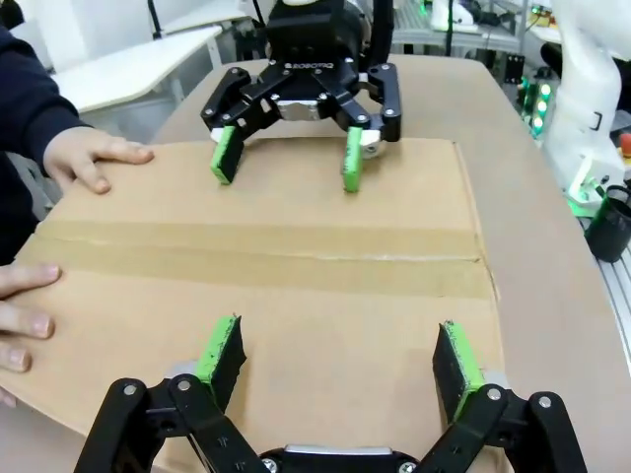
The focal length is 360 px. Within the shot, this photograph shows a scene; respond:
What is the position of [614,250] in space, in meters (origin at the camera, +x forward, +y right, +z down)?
(0.419, 0.464, 0.014)

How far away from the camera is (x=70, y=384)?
152 millimetres

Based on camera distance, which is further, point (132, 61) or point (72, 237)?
point (132, 61)

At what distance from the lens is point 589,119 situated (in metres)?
0.427

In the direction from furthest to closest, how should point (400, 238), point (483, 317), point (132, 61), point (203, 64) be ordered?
point (203, 64) > point (132, 61) > point (400, 238) > point (483, 317)

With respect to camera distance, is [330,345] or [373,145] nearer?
[330,345]

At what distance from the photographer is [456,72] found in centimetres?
59.9

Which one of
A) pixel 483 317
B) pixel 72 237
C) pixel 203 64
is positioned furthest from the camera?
pixel 203 64

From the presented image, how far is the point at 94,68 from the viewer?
1098 millimetres

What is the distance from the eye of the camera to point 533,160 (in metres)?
0.405

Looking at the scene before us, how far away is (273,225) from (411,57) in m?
0.623

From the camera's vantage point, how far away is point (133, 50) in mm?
1128

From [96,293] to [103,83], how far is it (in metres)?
1.020

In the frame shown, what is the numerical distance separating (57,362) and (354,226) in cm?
19.6

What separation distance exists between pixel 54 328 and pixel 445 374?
0.219 meters

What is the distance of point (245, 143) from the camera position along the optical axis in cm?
28.7

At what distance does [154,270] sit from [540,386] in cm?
28.6

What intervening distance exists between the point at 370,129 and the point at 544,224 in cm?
24.1

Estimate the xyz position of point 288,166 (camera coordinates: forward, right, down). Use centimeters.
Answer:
(25.7, -2.1, -5.5)

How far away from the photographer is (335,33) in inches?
9.07

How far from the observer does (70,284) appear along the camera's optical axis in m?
0.202

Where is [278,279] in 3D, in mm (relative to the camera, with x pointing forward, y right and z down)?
(189, -20, 20)

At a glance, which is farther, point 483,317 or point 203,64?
point 203,64
